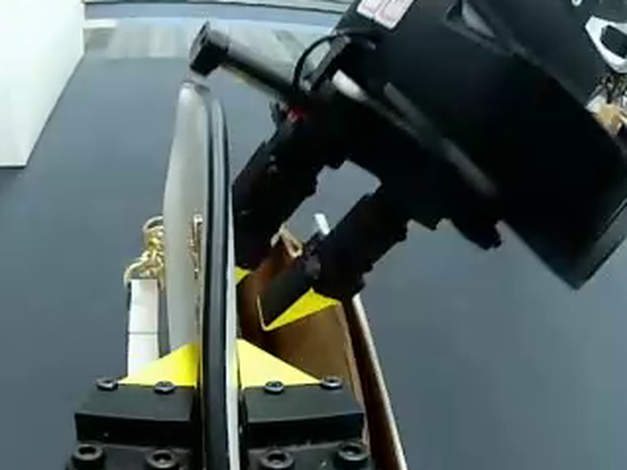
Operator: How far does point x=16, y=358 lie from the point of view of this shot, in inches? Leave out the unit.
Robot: 10.3
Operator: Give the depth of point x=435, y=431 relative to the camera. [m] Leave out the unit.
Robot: 0.319
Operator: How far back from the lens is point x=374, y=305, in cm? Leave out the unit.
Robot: 40.2
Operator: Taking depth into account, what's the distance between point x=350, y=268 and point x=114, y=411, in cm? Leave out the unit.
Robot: 11.7
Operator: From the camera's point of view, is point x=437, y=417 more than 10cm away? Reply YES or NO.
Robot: YES
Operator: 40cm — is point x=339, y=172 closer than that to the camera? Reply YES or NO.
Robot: NO
